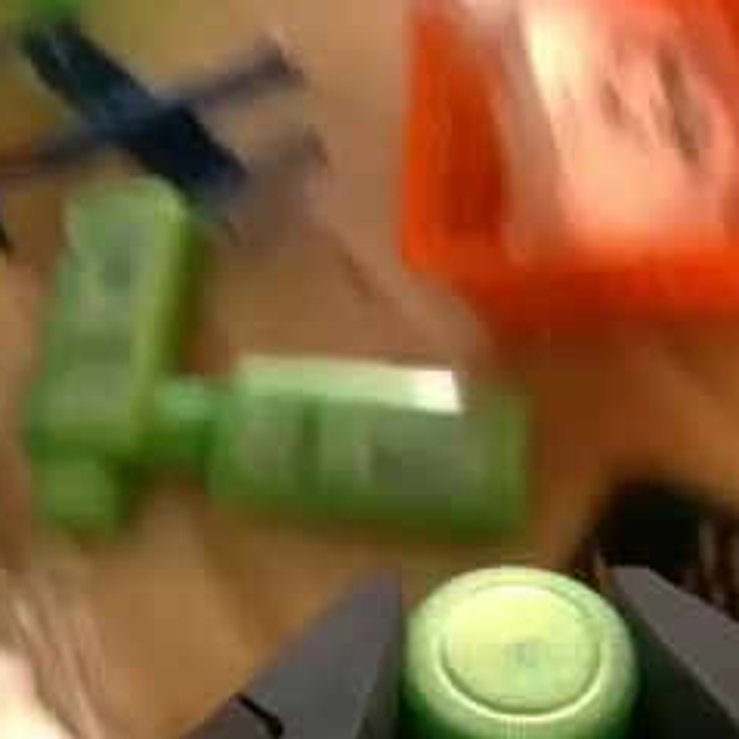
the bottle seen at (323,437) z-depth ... 24.3 centimeters
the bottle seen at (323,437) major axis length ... 9.7 centimeters
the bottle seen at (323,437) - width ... 4.0 centimeters
